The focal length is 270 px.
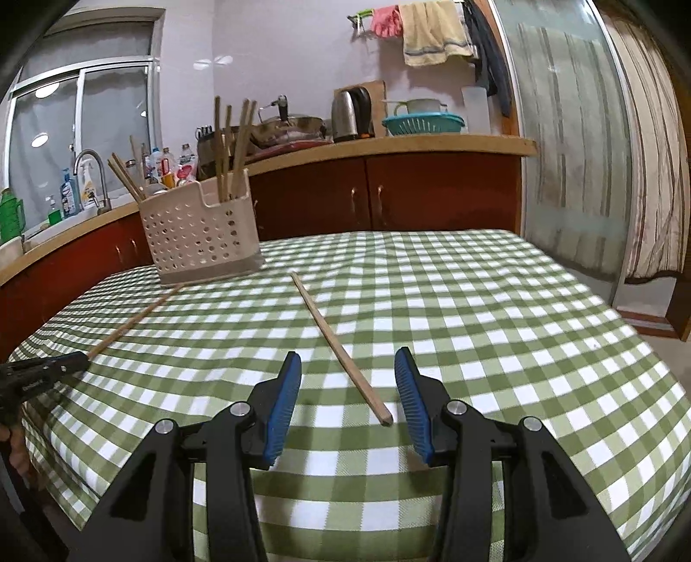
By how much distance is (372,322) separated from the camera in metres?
0.210

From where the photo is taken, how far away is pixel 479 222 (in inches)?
21.47

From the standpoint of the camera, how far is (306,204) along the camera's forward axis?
0.729 metres

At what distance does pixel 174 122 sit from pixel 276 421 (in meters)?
1.842

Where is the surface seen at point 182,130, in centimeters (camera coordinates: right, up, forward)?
(-103.6, 101.5, 120.2)

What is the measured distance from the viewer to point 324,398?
0.145 metres

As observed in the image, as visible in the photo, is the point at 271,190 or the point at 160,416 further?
the point at 271,190

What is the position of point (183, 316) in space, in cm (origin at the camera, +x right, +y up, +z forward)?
(-18.7, -2.8, 26.2)

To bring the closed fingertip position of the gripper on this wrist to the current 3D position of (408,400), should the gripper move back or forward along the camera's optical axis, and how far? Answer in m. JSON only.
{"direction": "back", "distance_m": 0.033}

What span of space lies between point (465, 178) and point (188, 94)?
5.840 ft

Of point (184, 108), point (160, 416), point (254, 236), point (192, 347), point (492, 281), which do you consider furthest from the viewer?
point (184, 108)

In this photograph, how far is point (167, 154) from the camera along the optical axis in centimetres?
102.7

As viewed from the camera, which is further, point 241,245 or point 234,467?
point 241,245

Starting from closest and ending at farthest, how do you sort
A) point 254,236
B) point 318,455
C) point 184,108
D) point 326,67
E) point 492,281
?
1. point 318,455
2. point 492,281
3. point 254,236
4. point 326,67
5. point 184,108

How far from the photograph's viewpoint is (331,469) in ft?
0.337

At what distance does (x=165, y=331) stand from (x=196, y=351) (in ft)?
0.244

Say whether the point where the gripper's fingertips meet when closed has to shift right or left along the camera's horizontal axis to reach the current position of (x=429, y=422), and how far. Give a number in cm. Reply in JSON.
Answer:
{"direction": "right", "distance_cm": 2.5}

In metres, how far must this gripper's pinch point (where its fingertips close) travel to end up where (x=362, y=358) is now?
0.048

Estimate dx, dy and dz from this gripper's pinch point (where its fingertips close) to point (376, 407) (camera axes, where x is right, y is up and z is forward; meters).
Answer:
(0.014, -0.025, 0.002)

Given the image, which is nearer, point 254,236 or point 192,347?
point 192,347

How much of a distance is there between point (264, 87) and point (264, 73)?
0.105 m

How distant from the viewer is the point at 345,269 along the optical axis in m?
0.315

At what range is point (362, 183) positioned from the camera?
24.78 inches

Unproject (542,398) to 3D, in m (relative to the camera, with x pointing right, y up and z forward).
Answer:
(0.114, -0.062, 0.115)

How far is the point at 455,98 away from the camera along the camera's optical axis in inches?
32.23

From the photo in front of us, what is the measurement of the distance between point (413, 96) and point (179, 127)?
1380 mm

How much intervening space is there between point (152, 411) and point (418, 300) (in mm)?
237
